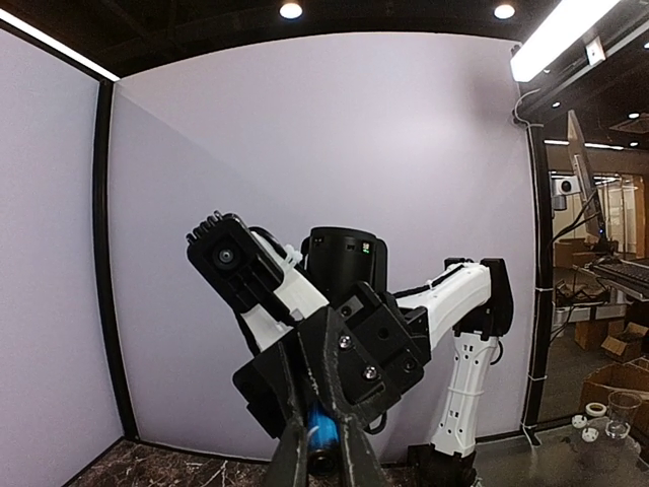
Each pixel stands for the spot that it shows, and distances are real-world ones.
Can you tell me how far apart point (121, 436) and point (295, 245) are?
2.341ft

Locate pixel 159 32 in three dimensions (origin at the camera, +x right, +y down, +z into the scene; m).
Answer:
(-1.374, -1.861, 2.451)

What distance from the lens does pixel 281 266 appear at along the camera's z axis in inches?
8.00

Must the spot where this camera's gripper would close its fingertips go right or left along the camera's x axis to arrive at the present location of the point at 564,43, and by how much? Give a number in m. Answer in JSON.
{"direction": "right", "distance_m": 0.344}

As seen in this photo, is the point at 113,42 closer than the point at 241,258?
No

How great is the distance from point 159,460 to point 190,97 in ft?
2.78

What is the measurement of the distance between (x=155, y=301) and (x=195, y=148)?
0.37 metres

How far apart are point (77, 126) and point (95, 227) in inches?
10.20

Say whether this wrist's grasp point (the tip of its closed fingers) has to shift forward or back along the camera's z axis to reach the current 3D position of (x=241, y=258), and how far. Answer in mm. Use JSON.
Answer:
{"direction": "forward", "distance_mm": 97}

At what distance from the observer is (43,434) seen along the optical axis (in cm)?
48.9

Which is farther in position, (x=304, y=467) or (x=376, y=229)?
(x=376, y=229)

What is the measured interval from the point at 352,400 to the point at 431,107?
0.65 meters

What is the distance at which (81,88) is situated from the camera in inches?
26.39

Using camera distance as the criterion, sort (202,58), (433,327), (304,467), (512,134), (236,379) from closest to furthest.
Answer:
(304,467) → (236,379) → (433,327) → (512,134) → (202,58)

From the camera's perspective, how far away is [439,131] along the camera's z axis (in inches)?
25.76

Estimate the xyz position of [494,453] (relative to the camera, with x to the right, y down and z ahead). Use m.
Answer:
(0.391, 0.456, 0.600)

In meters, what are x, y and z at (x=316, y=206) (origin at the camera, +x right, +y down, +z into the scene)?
(0.002, -0.078, 0.699)

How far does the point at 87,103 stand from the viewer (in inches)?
27.64

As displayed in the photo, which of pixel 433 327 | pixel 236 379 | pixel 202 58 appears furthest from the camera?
pixel 202 58

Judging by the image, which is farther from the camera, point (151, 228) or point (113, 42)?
point (113, 42)

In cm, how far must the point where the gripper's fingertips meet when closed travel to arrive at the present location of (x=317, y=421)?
0.9

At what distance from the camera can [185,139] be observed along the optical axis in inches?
28.89

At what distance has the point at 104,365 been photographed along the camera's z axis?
746mm

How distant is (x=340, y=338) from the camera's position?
172mm

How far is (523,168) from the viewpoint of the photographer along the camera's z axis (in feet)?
2.07

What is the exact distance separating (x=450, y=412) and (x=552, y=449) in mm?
380

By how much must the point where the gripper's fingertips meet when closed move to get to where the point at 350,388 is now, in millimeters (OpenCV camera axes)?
(15, 18, 72)
